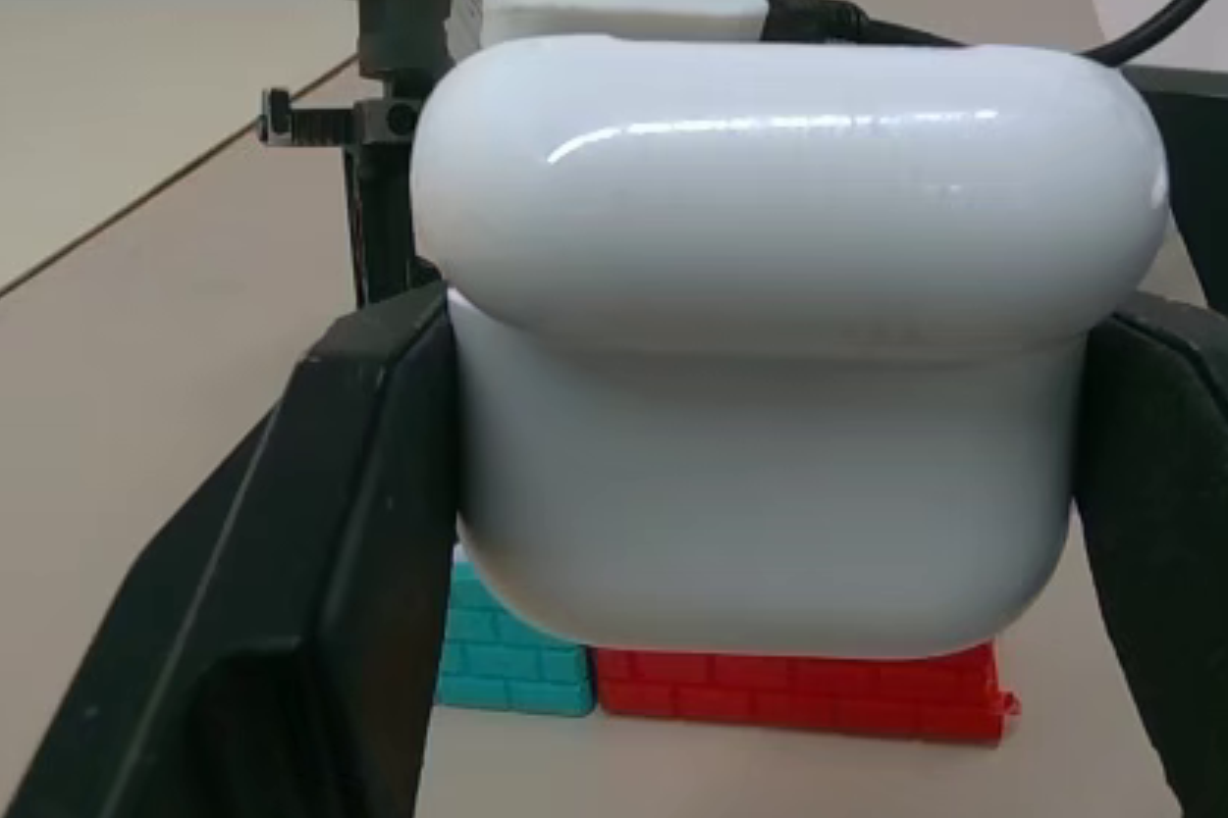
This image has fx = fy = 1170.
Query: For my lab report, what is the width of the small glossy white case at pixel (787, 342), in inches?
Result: 1.9in.
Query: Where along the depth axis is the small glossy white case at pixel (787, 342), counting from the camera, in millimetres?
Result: 81mm.
